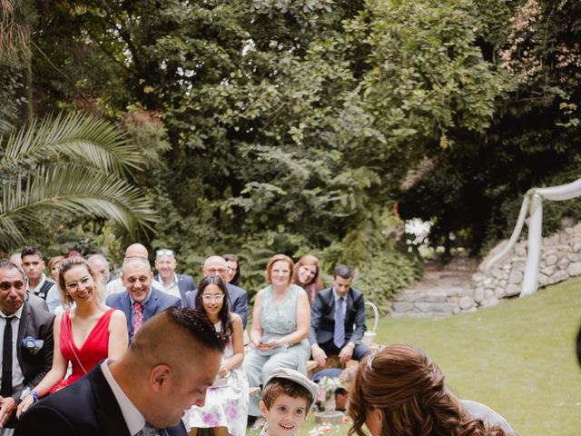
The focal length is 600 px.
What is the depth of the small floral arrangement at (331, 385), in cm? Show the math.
Opposite edges: (317, 384), (341, 384)
Actual span ≈ 25.3 cm
Span in pixels = 341 - 317 = 24 px
Distance from the camera = focal length * actual span / span in pixels = 600 * 25.3 / 24 = 632.5 cm
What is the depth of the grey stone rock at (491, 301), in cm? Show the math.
Opposite edges: (480, 304), (498, 299)
Actual span ≈ 40.4 cm
Span in pixels = sqrt((498 - 480)^2 + (304 - 299)^2) = 19 px
Distance from the camera = focal length * actual span / span in pixels = 600 * 40.4 / 19 = 1275.8 cm
